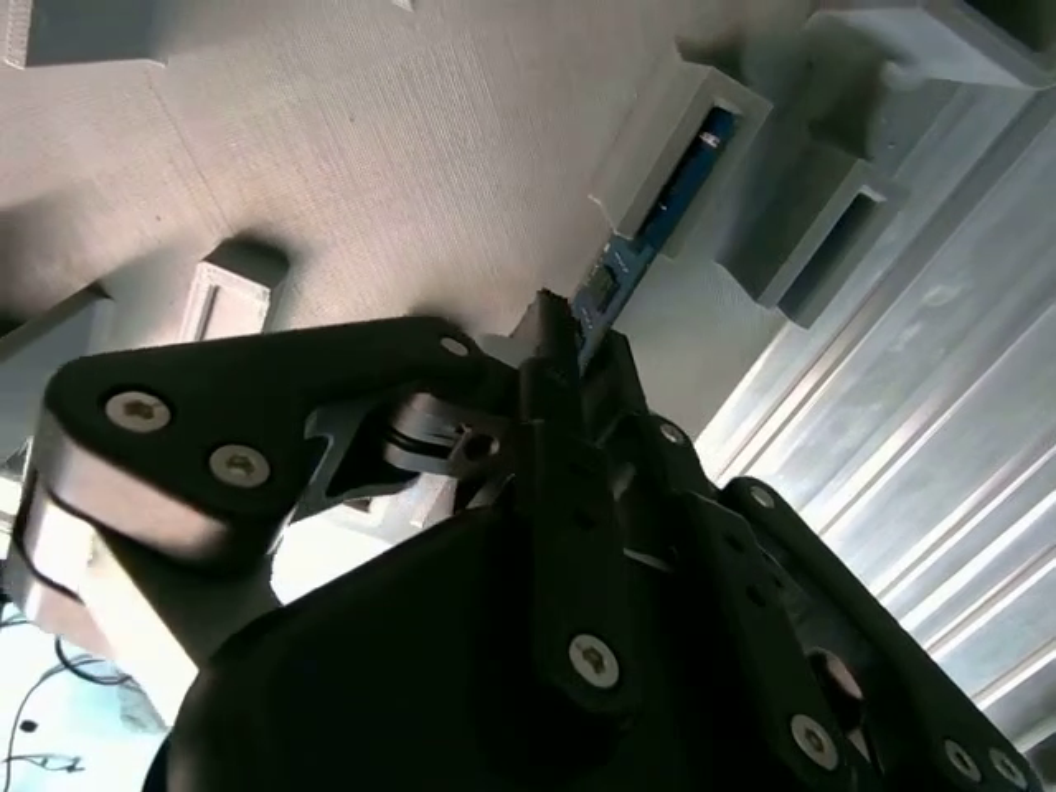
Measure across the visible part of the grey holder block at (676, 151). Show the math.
Real size ≈ 3.4 cm
Opposite edges: (627, 236), (723, 73)
Size in the image = sqrt((723 - 627)^2 + (236 - 73)^2) = 189 px
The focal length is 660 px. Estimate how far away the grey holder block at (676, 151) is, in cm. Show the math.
Depth = focal length * real size / size in the image = 660 * 3.4 / 189 = 11.9 cm
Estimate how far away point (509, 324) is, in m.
0.171
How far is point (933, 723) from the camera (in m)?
0.084
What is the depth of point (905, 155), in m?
0.153
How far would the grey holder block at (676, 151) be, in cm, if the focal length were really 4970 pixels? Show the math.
Depth = focal length * real size / size in the image = 4970 * 3.4 / 189 = 89.4 cm
